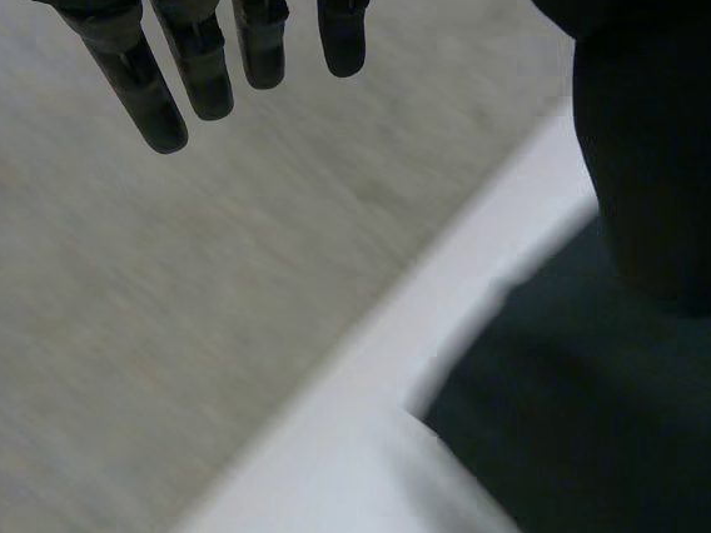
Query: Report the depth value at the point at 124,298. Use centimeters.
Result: 54.1 centimeters
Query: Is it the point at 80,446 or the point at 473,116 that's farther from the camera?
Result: the point at 473,116
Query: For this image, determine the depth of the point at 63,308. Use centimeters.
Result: 52.6 centimeters
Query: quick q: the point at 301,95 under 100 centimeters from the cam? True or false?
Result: true
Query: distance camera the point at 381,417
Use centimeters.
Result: 45.2 centimeters
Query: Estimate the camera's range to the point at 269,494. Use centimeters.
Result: 47.9 centimeters
